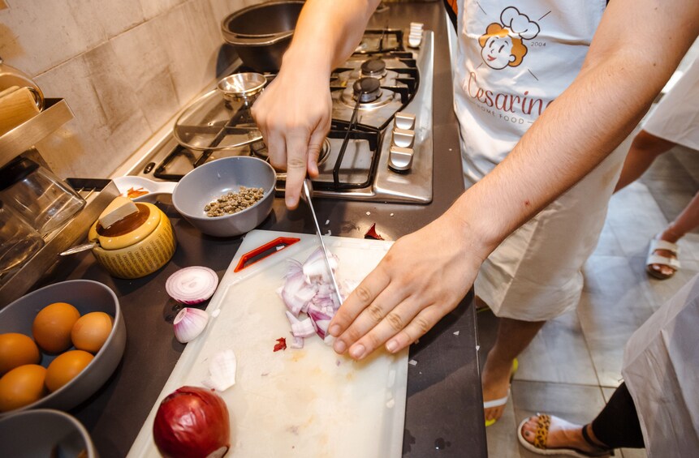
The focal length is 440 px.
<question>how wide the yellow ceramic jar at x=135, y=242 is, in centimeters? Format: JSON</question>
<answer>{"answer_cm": 10.0}</answer>
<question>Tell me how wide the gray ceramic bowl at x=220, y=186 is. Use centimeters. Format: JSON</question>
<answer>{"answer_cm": 15.4}</answer>
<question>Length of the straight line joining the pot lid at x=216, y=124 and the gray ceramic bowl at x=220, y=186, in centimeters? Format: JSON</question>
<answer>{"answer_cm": 20.4}</answer>
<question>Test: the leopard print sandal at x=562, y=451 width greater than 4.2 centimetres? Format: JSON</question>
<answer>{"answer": true}</answer>
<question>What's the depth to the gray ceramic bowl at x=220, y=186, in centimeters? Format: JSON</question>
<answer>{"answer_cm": 66.7}</answer>
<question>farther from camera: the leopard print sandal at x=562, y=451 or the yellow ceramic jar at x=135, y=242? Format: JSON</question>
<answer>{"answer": "leopard print sandal"}</answer>
